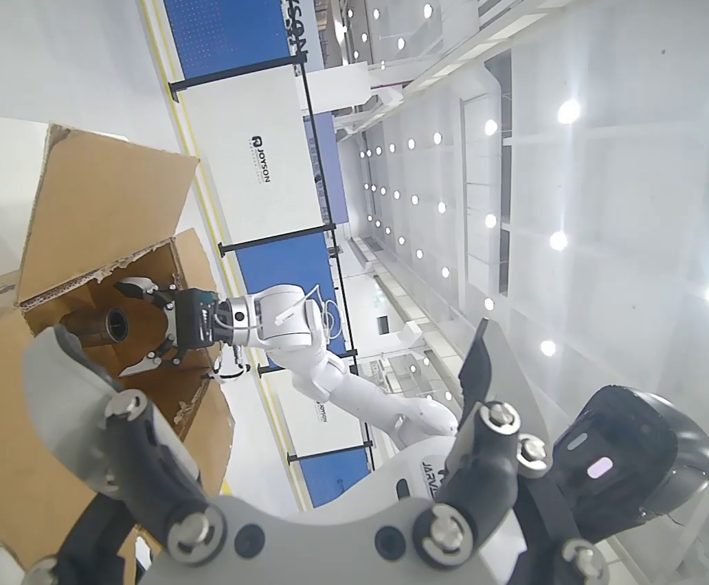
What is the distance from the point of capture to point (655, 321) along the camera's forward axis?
4.495 m

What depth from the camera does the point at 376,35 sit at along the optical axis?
25.703 feet

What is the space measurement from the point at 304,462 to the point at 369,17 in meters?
9.361

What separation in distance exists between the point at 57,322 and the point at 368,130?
31.357 feet

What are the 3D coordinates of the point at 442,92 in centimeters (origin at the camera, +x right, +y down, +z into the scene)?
(185.2, -423.4, 725.0)

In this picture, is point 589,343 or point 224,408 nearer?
point 224,408

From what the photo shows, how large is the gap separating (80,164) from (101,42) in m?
2.233

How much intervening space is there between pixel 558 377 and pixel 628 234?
102.43 inches

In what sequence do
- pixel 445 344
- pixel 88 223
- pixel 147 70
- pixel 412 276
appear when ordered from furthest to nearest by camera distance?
pixel 412 276 > pixel 445 344 > pixel 147 70 > pixel 88 223

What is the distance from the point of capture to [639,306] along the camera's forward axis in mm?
4644

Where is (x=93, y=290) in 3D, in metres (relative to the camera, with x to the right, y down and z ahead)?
(-0.408, -0.005, 0.471)

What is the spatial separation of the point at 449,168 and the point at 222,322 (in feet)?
26.064

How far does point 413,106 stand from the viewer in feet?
26.460

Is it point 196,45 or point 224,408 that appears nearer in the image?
point 224,408

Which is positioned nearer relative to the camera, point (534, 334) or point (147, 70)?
point (147, 70)

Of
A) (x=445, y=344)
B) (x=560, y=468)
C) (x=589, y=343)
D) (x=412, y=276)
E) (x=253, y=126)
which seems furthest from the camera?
(x=412, y=276)

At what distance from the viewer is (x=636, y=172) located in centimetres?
443.6

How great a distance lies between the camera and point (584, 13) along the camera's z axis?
15.027ft

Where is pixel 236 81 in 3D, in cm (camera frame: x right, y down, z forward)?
(-93.2, -168.1, 257.0)

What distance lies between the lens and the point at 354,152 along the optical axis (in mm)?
8757

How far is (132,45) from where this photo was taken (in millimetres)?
1988

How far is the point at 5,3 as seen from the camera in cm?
95.6

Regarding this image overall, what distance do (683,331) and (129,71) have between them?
6272mm
